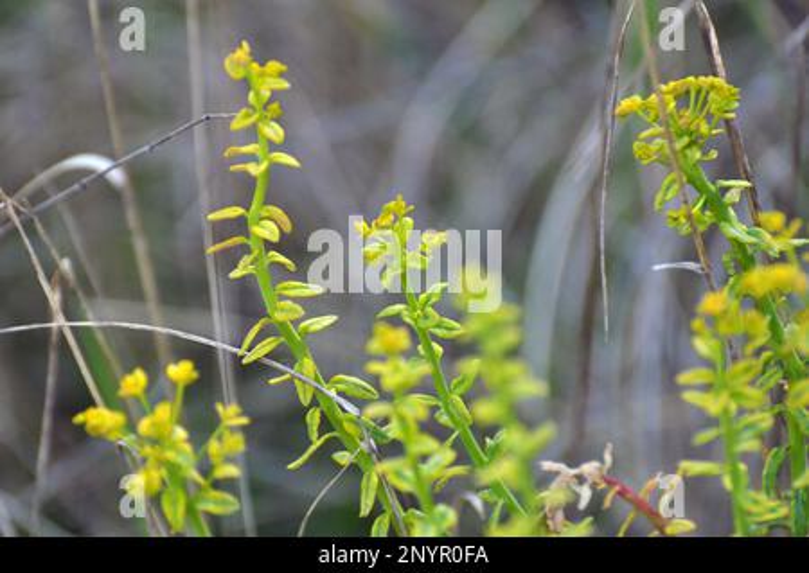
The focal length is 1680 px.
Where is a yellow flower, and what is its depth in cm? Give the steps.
Position in the image: (101, 423)
Edges: (74, 417), (123, 428)
Span in the image = sqrt((123 - 74)**2 + (428 - 417)**2) = 50 px
Physical span ~ 1.4 cm
Depth = focal length * physical span / span in the image = 1680 * 1.4 / 50 = 47.0 cm
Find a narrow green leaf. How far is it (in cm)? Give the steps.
Position in the image: (311, 449)
Edges: (288, 467), (335, 431)
Span in the image = sqrt((335 - 288)**2 + (467 - 431)**2) = 59 px
Physical span ~ 1.8 cm
Depth = focal length * physical span / span in the image = 1680 * 1.8 / 59 = 51.3 cm
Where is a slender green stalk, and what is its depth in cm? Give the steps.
Position in the image: (293, 334)
Edges: (257, 130), (398, 532)
Span in the image = sqrt((398 - 257)**2 + (532 - 130)**2) = 426 px
Physical span ~ 13.2 cm
Depth = focal length * physical span / span in the image = 1680 * 13.2 / 426 = 52.1 cm
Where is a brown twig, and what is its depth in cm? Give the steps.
Position in the image: (637, 503)
Edges: (603, 476), (667, 534)
Span in the image = sqrt((667 - 603)**2 + (534 - 476)**2) = 86 px
Physical span ~ 2.6 cm
Depth = focal length * physical span / span in the image = 1680 * 2.6 / 86 = 50.8 cm
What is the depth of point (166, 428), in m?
0.47
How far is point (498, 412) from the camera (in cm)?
40.7
